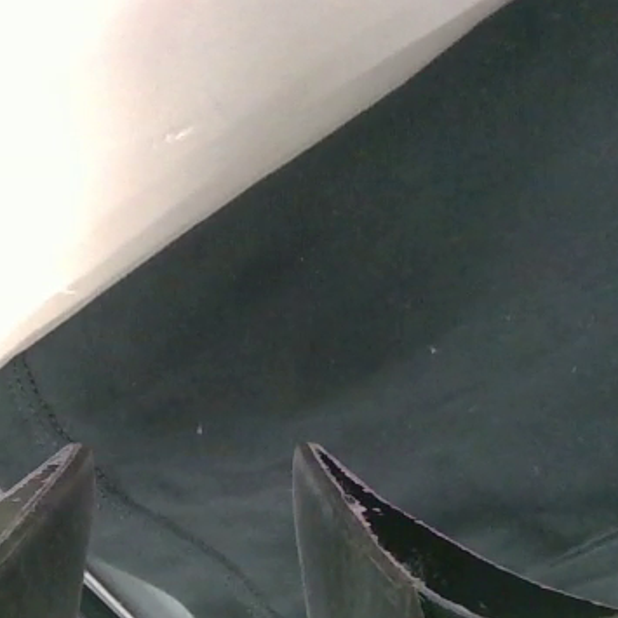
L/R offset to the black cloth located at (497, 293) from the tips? 7.2 cm to the right.
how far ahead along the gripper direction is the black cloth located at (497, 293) 3.5 cm.
